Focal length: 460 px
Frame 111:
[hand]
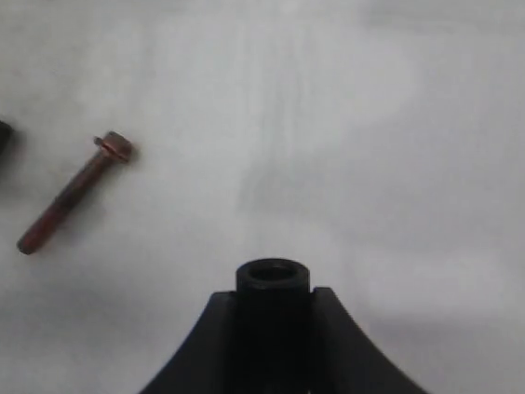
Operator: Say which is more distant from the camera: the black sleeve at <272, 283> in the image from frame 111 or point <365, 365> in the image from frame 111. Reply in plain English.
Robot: Between the black sleeve at <272, 283> in the image from frame 111 and point <365, 365> in the image from frame 111, the more distant from the lens is the black sleeve at <272, 283> in the image from frame 111.
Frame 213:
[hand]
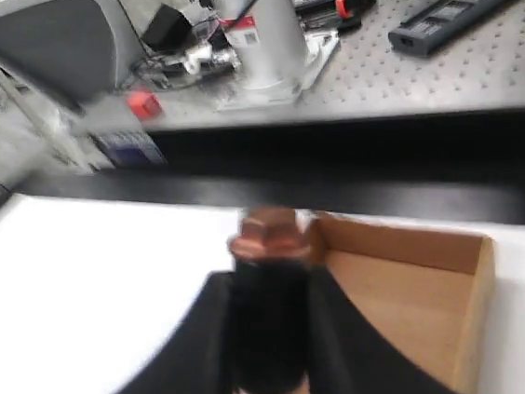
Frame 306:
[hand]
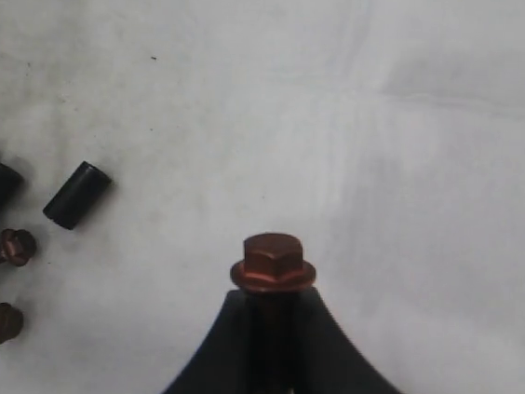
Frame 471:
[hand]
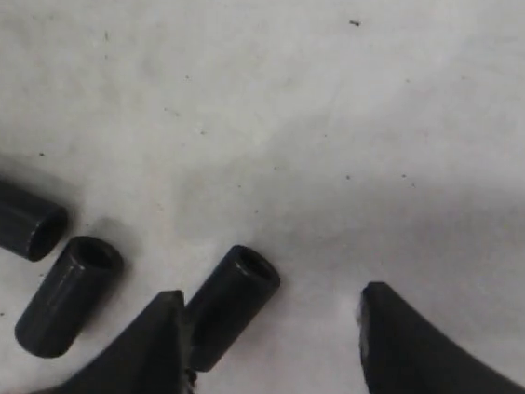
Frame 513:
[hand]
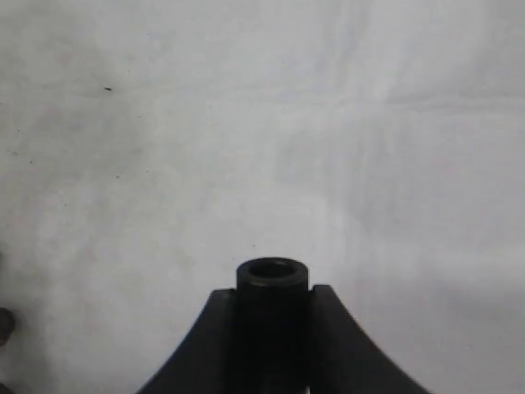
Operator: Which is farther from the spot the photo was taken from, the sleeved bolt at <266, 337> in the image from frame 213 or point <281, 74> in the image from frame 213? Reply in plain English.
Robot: Of the pair the sleeved bolt at <266, 337> in the image from frame 213 and point <281, 74> in the image from frame 213, the one farther out is point <281, 74> in the image from frame 213.
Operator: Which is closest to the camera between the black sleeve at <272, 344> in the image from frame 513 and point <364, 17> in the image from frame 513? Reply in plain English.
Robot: For the black sleeve at <272, 344> in the image from frame 513 versus point <364, 17> in the image from frame 513, closer to the camera is the black sleeve at <272, 344> in the image from frame 513.
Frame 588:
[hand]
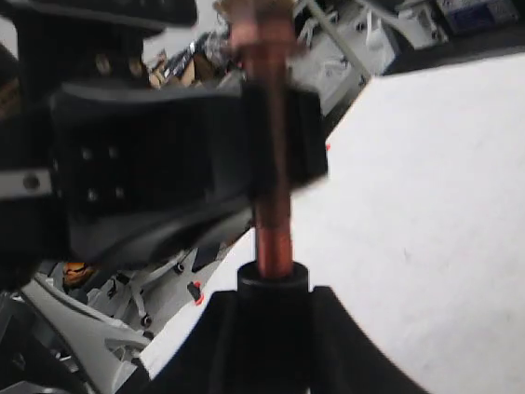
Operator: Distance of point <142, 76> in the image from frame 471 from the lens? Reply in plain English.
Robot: Along the camera's viewing axis, point <142, 76> in the image from frame 471 is 0.134 metres out.
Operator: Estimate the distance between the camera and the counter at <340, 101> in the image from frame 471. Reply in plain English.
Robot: The camera is separated from the counter at <340, 101> in the image from frame 471 by 0.128 metres.
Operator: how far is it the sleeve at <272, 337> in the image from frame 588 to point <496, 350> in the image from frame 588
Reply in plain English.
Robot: A straight line from the sleeve at <272, 337> in the image from frame 588 to point <496, 350> in the image from frame 588 would be 0.282 metres long.
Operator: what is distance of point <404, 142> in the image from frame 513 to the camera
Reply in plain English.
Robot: The range from the camera to point <404, 142> in the image from frame 513 is 0.196 metres.
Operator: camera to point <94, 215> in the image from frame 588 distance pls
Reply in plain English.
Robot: By my estimate, point <94, 215> in the image from frame 588 is 0.139 metres from the camera.
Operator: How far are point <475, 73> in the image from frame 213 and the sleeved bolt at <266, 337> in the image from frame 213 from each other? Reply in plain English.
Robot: The straight-line distance between point <475, 73> in the image from frame 213 and the sleeved bolt at <266, 337> in the image from frame 213 is 0.522 metres.
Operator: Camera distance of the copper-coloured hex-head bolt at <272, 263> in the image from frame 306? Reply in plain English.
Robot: The camera sees the copper-coloured hex-head bolt at <272, 263> in the image from frame 306 at a depth of 0.099 metres.
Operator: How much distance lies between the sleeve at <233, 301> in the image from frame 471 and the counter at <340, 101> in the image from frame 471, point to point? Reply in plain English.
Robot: The vector from the sleeve at <233, 301> in the image from frame 471 to the counter at <340, 101> in the image from frame 471 has a length of 0.064 metres.
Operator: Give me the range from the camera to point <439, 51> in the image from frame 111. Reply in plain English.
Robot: The camera is separated from point <439, 51> in the image from frame 111 by 0.243 metres.
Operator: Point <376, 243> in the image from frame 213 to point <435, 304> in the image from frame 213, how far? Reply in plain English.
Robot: A straight line from point <376, 243> in the image from frame 213 to point <435, 304> in the image from frame 213 would be 0.082 metres long.
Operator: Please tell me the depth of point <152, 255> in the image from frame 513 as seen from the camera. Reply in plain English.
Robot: The distance from the camera to point <152, 255> in the image from frame 513 comes out to 0.217 metres.
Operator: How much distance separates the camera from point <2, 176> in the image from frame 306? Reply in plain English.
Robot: Point <2, 176> in the image from frame 306 appears at a camera distance of 0.242 metres.
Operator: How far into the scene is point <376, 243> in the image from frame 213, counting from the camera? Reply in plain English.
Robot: The photo places point <376, 243> in the image from frame 213 at a depth of 0.450 metres.
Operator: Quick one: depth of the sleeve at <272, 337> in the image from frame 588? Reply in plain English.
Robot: In camera coordinates, the sleeve at <272, 337> in the image from frame 588 has a depth of 0.106 metres.
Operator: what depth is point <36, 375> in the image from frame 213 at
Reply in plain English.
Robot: Point <36, 375> in the image from frame 213 lies at roughly 0.571 metres from the camera.
